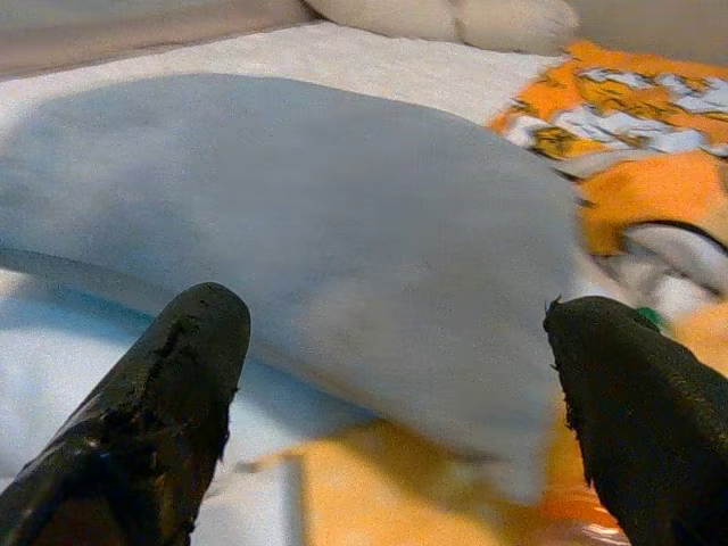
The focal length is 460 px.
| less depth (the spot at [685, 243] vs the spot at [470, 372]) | spot at [470, 372] |
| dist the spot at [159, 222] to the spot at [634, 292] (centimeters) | 34.7 |
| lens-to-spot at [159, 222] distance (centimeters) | 23.0 |
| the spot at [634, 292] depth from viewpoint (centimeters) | 36.7 |
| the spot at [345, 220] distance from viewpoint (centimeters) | 22.0 |
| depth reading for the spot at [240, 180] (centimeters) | 23.1 |
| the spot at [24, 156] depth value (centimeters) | 27.0 |
